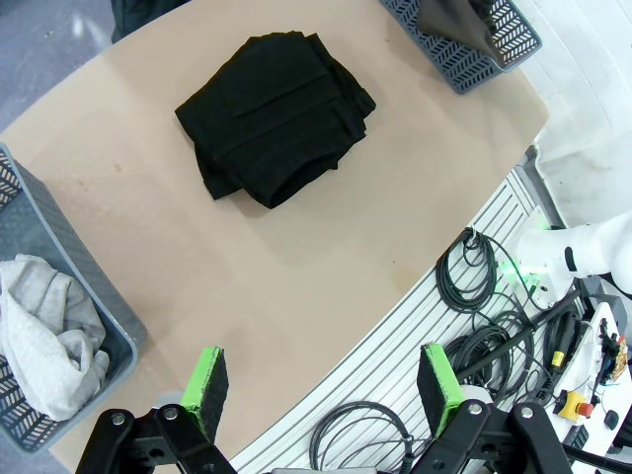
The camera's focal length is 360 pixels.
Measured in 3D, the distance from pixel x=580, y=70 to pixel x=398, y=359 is 160.8cm.
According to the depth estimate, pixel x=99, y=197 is 41.9cm from the camera.
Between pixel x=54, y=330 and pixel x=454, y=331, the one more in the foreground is pixel x=54, y=330.
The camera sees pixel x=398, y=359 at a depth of 67.3cm.
